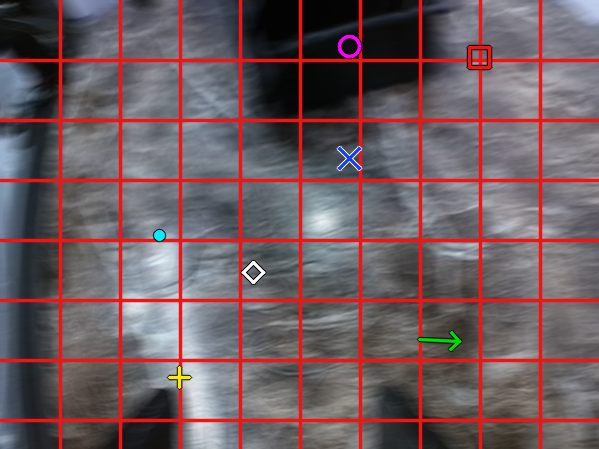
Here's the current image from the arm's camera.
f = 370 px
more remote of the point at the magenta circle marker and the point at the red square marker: The point at the red square marker
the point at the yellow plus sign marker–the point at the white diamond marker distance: 9.1 cm
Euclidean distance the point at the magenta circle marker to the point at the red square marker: 15.9 cm
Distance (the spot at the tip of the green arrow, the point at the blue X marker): 16.0 cm
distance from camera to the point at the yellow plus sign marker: 23.1 cm
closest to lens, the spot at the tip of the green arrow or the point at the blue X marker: The spot at the tip of the green arrow
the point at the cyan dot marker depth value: 28.9 cm
